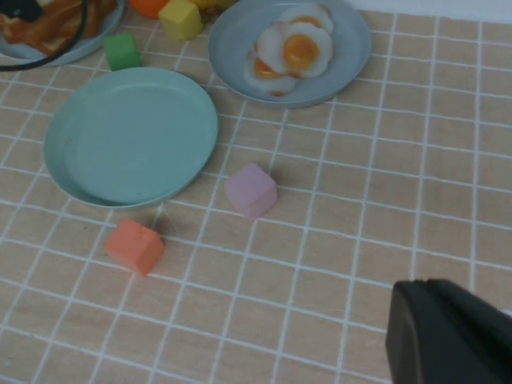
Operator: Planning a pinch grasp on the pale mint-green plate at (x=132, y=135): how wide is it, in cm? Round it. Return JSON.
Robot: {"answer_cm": 19}
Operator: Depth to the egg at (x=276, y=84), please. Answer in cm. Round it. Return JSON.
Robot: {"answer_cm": 53}
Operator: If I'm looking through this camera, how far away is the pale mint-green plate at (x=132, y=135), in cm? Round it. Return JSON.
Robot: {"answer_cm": 54}
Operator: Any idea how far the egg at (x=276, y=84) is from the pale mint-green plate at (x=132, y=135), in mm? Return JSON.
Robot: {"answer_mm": 169}
